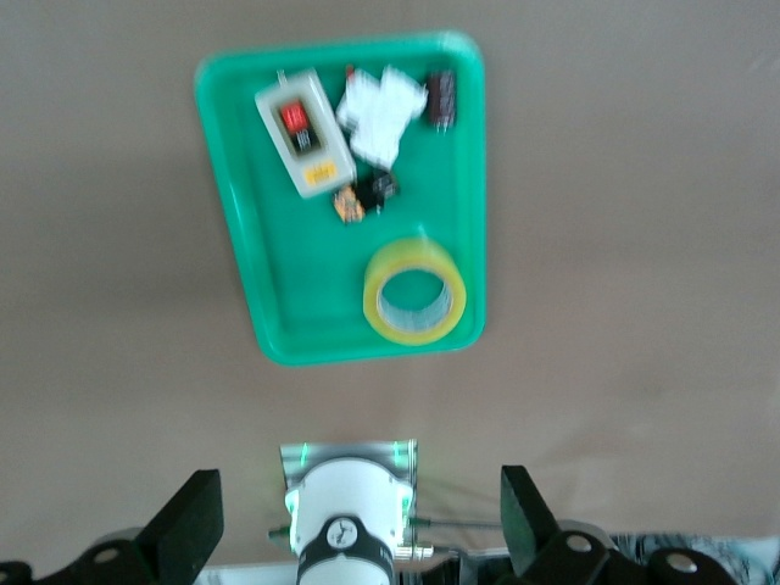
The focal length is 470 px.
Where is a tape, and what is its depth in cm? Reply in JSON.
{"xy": [423, 326], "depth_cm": 54.1}
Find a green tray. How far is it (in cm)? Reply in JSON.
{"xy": [301, 261], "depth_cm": 53.0}
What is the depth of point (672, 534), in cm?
80.2
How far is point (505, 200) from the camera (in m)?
0.51
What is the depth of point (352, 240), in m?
0.52
